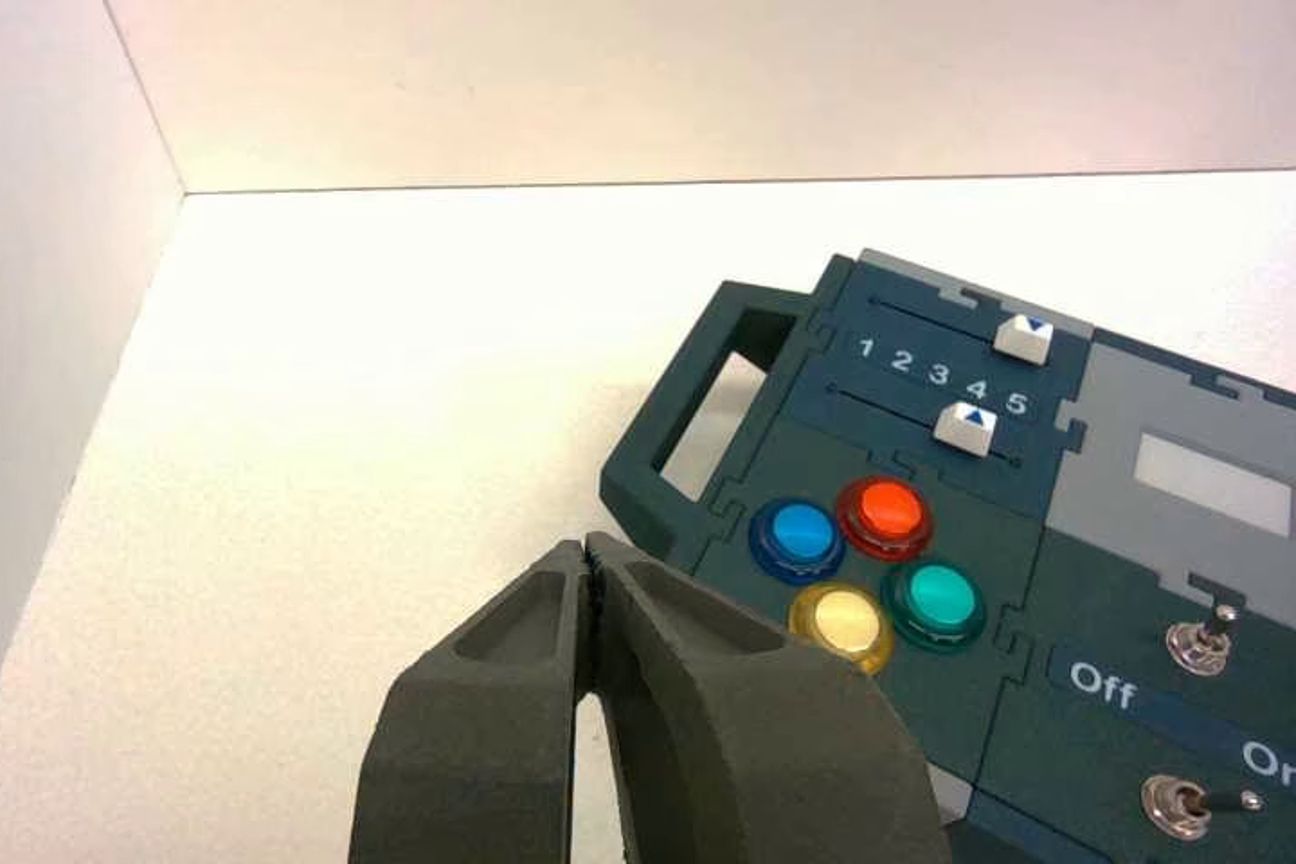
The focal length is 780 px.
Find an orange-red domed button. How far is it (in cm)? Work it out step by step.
Position in the image: (881, 508)
Edges: (838, 503), (929, 533)
Size in pixels = √((929 − 838)² + (533 − 503)²) = 96 px
Real size ≈ 3.2 cm
Depth = focal length × real size ÷ size in pixels = 780 × 3.2 ÷ 96 = 26.0 cm
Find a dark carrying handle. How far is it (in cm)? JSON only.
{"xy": [749, 315], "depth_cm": 34.2}
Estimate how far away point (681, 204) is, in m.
0.511
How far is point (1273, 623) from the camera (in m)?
0.253
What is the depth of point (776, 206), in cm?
50.6
